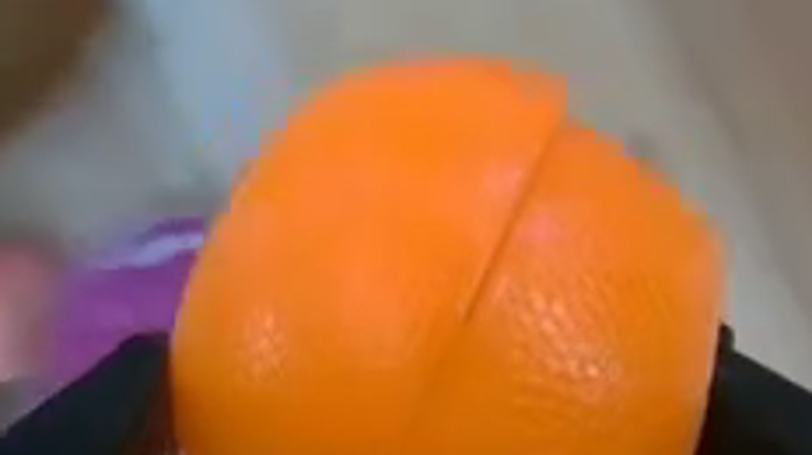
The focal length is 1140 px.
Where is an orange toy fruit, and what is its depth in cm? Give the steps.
Location: (453, 309)
Edge pixels: (193, 274), (694, 441)
Span in the image = √((694 − 193)² + (441 − 274)²) = 528 px
Real span ≈ 4.2 cm
Distance from the camera = focal length × real span ÷ span in the image = 1140 × 4.2 ÷ 528 = 9.1 cm
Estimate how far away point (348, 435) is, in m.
0.086
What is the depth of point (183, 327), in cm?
9.7
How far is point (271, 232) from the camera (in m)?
0.093
